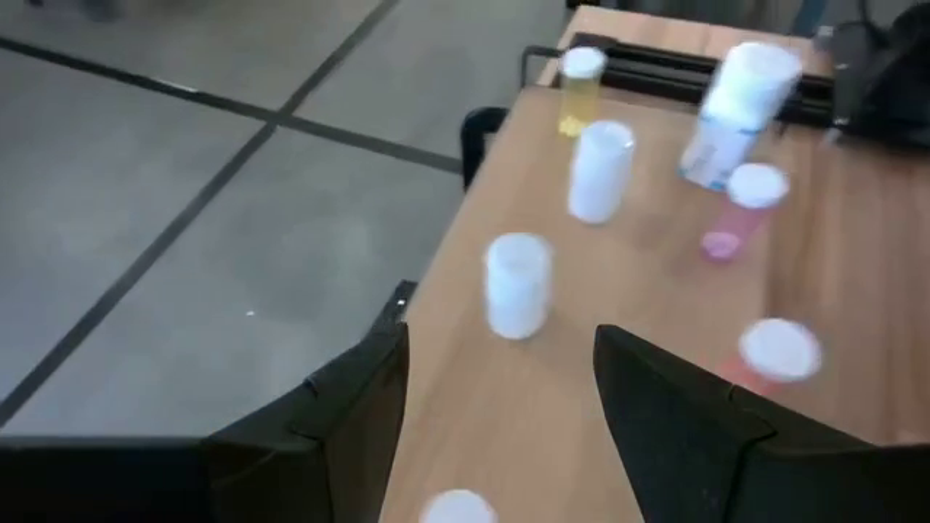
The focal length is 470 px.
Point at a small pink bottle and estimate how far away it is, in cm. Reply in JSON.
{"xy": [757, 183], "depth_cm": 24.2}
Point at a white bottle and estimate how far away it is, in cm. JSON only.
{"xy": [757, 77], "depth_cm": 25.8}
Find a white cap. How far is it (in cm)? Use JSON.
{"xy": [779, 347], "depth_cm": 19.2}
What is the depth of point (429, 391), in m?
0.254
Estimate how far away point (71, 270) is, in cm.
156.3
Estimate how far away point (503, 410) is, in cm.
24.5
